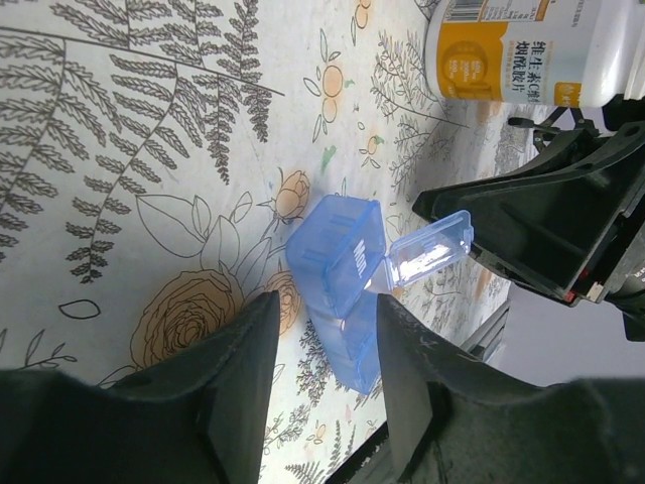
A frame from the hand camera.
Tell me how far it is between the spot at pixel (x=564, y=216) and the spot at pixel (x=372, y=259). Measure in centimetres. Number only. 13
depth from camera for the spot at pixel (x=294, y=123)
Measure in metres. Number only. 0.14
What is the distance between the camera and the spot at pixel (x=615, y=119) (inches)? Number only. 11
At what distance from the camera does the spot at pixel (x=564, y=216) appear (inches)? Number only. 9
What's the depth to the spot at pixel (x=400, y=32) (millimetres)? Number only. 191
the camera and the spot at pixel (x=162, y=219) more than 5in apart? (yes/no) no
